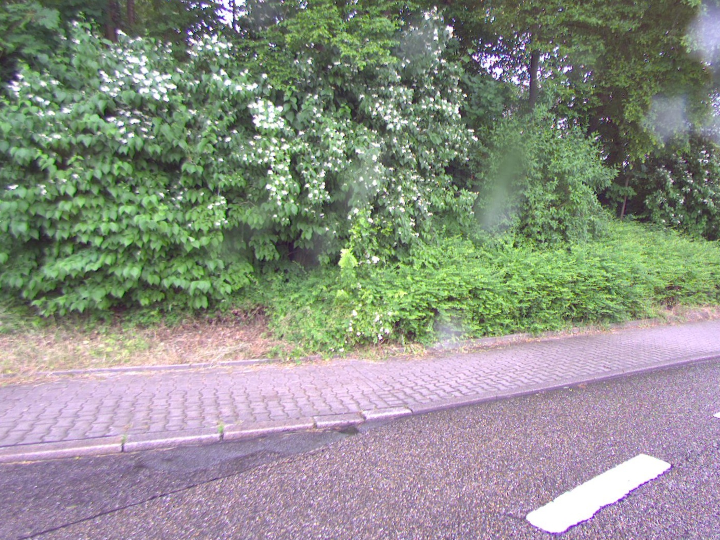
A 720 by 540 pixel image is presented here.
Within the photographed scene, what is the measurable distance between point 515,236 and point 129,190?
238 inches

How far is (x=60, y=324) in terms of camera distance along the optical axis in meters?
6.75

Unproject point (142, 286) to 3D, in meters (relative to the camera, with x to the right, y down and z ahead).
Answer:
(-2.73, 0.20, 6.79)

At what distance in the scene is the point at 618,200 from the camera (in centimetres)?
1281

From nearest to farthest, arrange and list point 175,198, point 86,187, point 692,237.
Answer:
1. point 86,187
2. point 175,198
3. point 692,237

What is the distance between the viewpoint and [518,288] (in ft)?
25.2

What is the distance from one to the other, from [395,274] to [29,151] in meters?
4.47

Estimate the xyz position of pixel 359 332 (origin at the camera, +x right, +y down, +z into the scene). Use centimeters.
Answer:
(0, 77, 660)

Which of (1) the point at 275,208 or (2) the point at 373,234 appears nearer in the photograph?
(1) the point at 275,208

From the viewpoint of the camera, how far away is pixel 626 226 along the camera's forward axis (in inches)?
410

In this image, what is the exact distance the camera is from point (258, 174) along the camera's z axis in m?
6.99

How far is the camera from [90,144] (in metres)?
6.33

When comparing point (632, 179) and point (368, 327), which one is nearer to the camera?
point (368, 327)

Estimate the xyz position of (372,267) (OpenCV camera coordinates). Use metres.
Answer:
(0.18, -0.03, 7.15)

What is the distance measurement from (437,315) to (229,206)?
10.5 feet

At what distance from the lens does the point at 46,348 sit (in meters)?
6.25

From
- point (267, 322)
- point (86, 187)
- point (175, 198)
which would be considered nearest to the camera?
point (86, 187)

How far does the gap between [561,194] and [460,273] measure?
3202mm

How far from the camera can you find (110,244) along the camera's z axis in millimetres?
6159

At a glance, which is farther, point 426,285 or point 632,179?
point 632,179

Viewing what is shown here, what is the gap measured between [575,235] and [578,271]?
998 millimetres

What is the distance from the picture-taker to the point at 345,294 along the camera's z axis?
6.78 metres

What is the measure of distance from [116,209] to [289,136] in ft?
7.43
